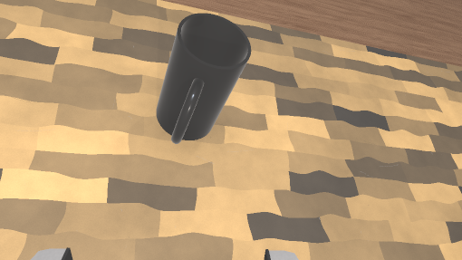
forward gap from the fingertips along the gripper's axis to the mug at (188, 70) - 198 mm
lateral correction for the spot at (23, 64) - 177 mm to the left
the spot at (23, 64) camera range - 354 mm
